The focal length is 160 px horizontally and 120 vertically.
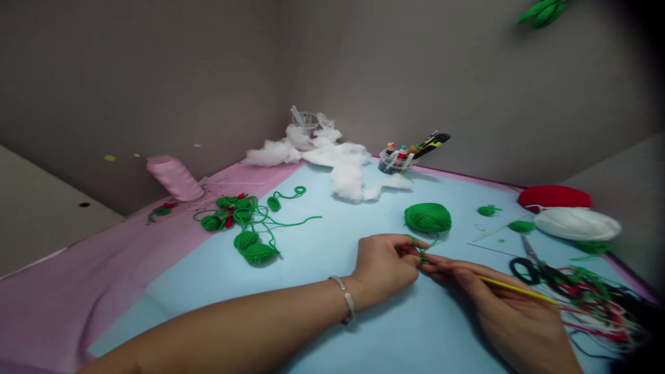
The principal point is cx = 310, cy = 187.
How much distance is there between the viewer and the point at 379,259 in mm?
195

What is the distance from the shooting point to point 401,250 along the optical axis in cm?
24.5

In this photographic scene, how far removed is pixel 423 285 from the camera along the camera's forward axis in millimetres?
220

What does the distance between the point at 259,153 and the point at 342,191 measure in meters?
0.234

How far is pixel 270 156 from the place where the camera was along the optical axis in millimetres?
414

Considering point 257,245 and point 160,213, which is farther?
point 160,213

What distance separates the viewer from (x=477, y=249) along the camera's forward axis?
0.280 m

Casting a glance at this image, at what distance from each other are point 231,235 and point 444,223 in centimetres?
34.9

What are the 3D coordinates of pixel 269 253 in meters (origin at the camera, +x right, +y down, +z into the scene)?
(-0.058, 0.124, 0.230)

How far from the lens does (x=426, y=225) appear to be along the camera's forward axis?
269 millimetres

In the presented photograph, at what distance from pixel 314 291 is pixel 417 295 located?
144mm

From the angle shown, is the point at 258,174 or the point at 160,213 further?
the point at 258,174

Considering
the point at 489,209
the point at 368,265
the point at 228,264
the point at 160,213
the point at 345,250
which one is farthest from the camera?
the point at 489,209

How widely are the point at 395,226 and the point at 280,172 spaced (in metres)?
0.316

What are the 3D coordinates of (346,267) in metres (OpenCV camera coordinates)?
(0.052, 0.155, 0.237)

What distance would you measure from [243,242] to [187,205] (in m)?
0.176

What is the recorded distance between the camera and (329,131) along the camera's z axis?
0.481 metres

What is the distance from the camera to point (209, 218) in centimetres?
26.8

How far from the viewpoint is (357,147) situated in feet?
1.579

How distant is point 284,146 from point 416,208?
1.131ft

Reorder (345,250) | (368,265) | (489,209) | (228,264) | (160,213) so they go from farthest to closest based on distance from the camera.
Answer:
(489,209), (160,213), (345,250), (228,264), (368,265)

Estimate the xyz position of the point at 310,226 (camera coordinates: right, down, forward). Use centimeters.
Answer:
(-0.2, 9.4, 29.2)
